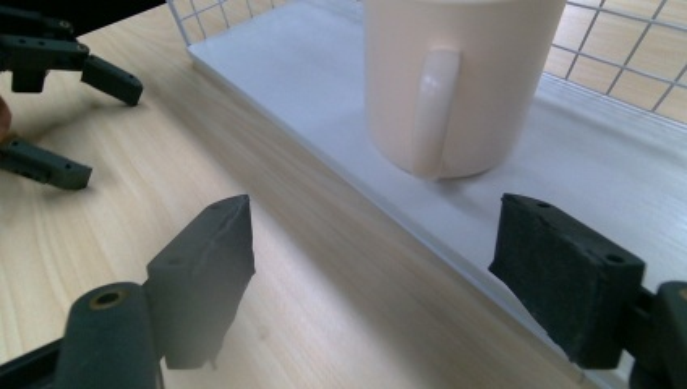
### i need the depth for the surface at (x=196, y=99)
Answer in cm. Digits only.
28.1

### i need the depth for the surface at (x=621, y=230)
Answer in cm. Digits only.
15.9

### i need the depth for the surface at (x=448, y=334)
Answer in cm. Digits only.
15.0

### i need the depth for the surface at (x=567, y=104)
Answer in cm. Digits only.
21.8

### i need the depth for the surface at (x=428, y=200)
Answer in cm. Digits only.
17.8

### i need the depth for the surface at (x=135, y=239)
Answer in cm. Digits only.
19.8

